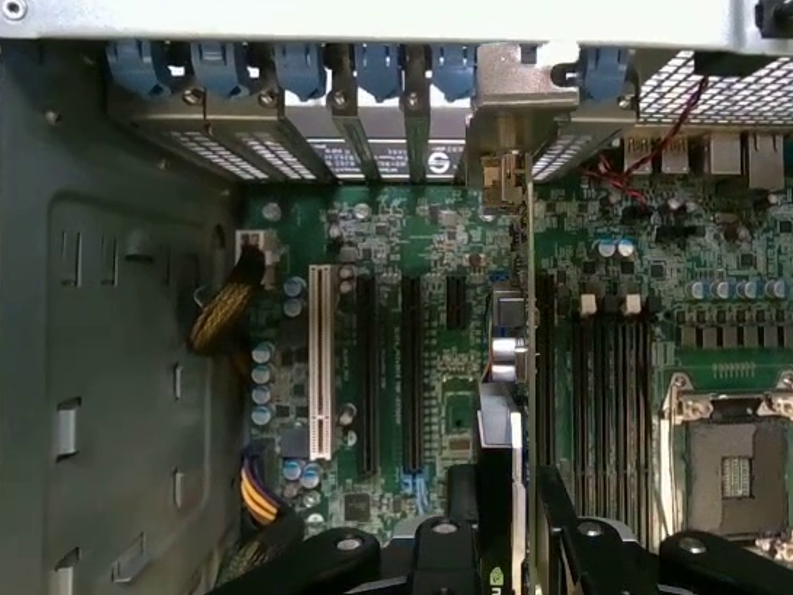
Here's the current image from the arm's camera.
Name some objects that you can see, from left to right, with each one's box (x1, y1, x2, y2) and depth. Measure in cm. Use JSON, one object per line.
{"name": "black cable bundle", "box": [188, 244, 265, 354], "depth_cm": 19.6}
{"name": "black cable bundle", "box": [217, 512, 304, 586], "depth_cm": 19.9}
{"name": "red wire", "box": [583, 77, 709, 202], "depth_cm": 27.5}

